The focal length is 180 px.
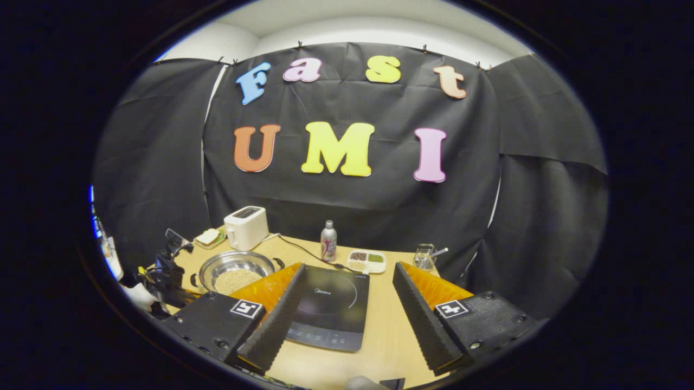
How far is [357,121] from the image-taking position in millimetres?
779

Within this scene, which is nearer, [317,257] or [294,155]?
[317,257]

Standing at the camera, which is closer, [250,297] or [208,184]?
[250,297]

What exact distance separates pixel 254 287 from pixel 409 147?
830mm

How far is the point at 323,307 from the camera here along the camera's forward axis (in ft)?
1.215

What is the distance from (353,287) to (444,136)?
82.8 cm

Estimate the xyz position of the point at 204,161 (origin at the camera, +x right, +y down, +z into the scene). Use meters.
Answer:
(-0.942, -0.280, 0.823)

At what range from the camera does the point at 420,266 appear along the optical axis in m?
0.583

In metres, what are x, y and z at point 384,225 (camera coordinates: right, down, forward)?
(0.180, 0.153, 0.850)

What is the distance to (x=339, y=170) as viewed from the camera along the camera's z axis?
83.3 cm

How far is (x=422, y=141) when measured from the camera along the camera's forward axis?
0.731 meters

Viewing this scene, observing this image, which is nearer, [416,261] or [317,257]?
[416,261]

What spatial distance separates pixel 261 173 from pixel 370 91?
772 millimetres

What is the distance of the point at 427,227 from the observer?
809mm

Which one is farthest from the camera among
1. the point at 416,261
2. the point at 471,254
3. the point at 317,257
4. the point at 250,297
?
the point at 471,254

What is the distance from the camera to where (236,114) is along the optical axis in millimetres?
756

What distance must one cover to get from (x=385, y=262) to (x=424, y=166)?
51.9cm

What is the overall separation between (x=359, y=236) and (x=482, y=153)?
84.2 cm

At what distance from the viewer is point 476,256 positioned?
0.771 meters

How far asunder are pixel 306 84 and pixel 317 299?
3.647 feet

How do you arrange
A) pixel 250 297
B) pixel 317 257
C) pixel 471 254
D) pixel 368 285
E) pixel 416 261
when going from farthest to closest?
pixel 471 254 > pixel 317 257 > pixel 416 261 > pixel 368 285 > pixel 250 297

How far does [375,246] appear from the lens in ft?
2.900

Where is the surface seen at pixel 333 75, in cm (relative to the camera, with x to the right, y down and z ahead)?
(-8.0, -77.9, 73.4)
